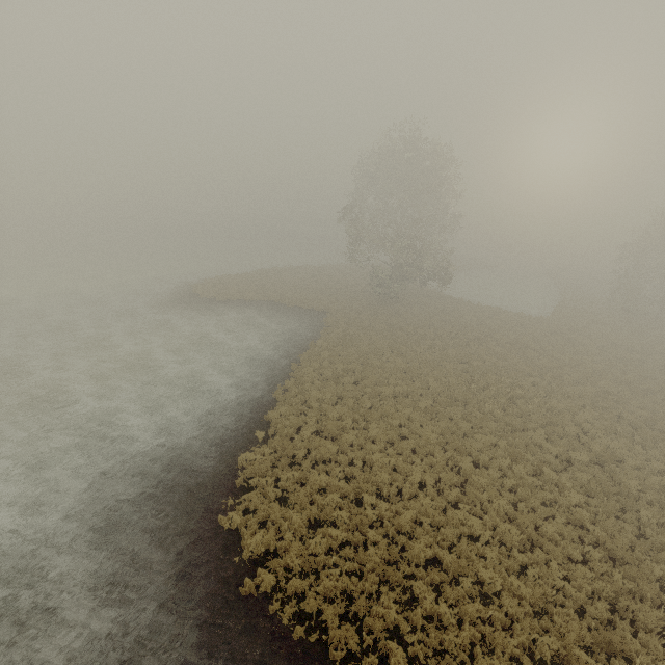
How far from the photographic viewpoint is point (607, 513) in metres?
12.8

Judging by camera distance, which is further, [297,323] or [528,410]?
[297,323]

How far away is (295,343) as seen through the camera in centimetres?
2641

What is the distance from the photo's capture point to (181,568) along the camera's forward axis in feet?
32.9

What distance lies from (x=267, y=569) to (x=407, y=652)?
4.25 m

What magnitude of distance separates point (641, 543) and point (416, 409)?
31.3ft

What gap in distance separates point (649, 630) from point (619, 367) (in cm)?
2175

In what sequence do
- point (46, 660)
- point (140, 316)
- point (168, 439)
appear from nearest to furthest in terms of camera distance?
point (46, 660) → point (168, 439) → point (140, 316)

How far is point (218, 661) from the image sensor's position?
8109 millimetres

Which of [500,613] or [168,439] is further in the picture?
[168,439]

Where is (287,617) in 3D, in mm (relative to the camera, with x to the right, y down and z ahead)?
(-1209, 7626, 8891)

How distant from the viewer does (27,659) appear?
798 cm

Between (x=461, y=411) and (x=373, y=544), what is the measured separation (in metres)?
10.2

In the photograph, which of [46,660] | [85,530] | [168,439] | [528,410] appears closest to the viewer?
[46,660]

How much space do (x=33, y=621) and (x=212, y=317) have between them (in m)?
24.0

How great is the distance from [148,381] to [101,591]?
12.2m

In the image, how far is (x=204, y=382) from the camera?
2011cm

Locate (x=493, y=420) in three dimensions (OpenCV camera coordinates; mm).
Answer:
(8623, 4716, 17859)

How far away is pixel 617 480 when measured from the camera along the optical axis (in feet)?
46.3

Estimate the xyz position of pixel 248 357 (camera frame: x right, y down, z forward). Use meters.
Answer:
(-5.93, 1.80, 23.56)

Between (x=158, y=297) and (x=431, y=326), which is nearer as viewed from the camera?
(x=431, y=326)
